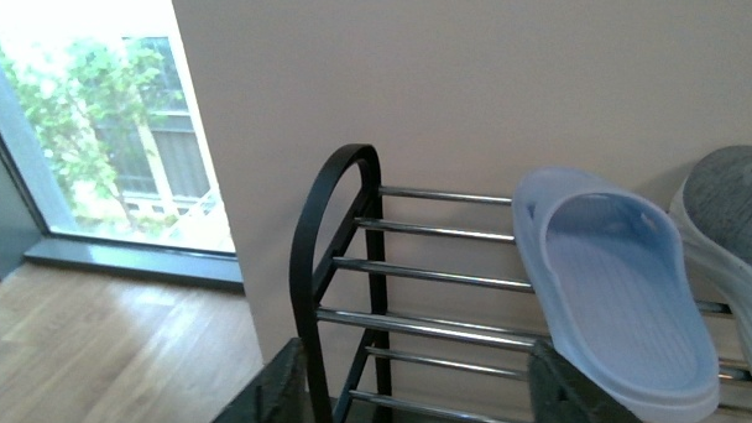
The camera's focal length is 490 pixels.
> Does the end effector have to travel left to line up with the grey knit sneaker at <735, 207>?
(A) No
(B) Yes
A
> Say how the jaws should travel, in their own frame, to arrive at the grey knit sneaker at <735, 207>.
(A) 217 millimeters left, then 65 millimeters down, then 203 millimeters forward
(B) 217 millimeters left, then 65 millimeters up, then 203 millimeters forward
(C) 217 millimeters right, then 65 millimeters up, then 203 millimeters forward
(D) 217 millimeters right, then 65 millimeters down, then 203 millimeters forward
D
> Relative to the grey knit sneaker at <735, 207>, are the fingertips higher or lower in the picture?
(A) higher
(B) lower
B
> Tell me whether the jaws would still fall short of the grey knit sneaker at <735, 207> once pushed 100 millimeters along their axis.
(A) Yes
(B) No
A
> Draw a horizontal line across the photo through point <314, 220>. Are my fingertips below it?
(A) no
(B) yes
B
